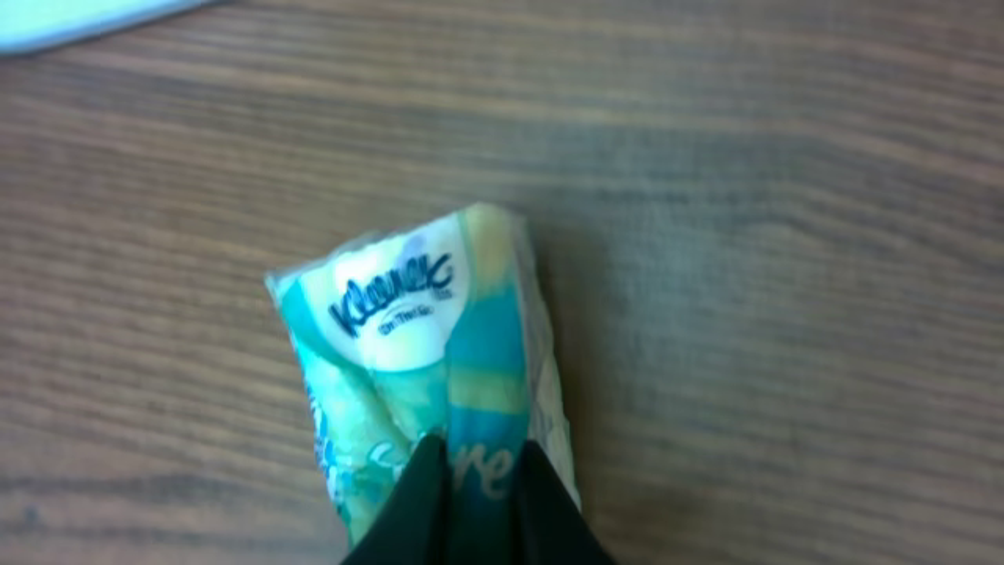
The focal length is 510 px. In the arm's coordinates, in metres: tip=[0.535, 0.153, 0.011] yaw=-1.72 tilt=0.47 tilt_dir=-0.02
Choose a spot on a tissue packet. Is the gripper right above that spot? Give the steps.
Tissue packet: at (413, 313)
Spot straight below the gripper: (501, 444)
Gap right in the image ≈ -0.012 m
Gap up in the image ≈ 0.028 m
Image right, in the arm's axes = (cos(yaw), sin(yaw)) = (cos(-1.72), sin(-1.72)) = (-0.149, -0.989)
Image up, in the arm's axes = (-sin(yaw), cos(yaw)) = (0.989, -0.149)
Move = gap right × image right + gap up × image up = -0.012 × (-0.149, -0.989) + 0.028 × (0.989, -0.149) = (0.029, 0.008) m
Goal = tip + move = (0.535, 0.153) + (0.029, 0.008) = (0.564, 0.161) m
Length of the move = √(0.029² + 0.008²) = 0.030 m
Lined up (within 0.02 m)? 0.030 ≥ 0.02, so no
